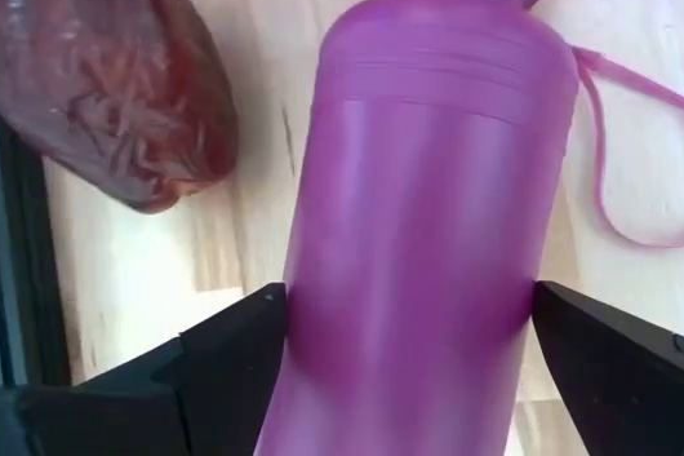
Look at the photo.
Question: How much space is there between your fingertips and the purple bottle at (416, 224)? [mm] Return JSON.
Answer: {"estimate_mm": 29}

